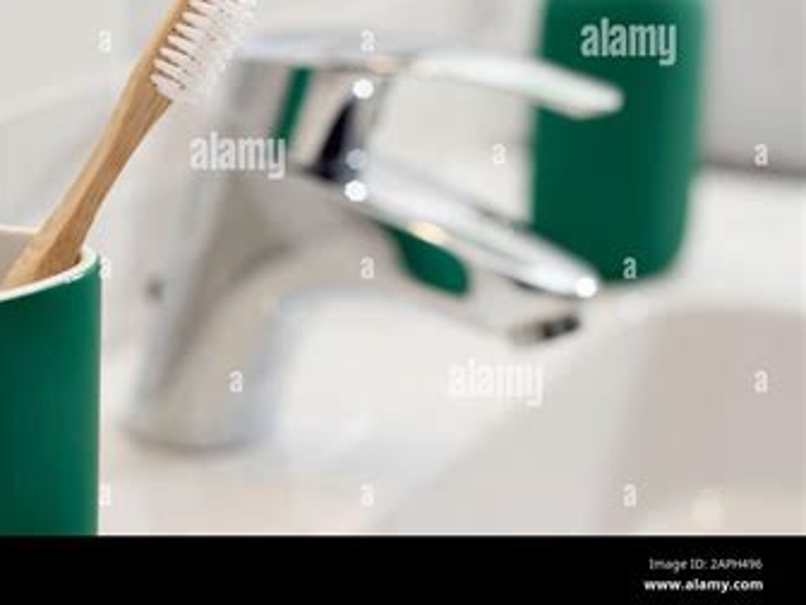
What's the as-the-crow-flies distance from the toothbrush seen at column 142, row 109 to pixel column 656, row 279? (Unit: m)
Answer: 0.370 m
Say the depth of the faucet lever handle seen at column 521, row 80. (Unit: m)
Answer: 0.769 m
Estimate depth: the toothbrush head. (Unit: m)
Answer: 0.629 m
From the camera's point of view, is the chrome faucet or the green soap dispenser farther away?
Answer: the green soap dispenser
How much distance separates the camera from the toothbrush? (Unit: m)
Answer: 0.640 m
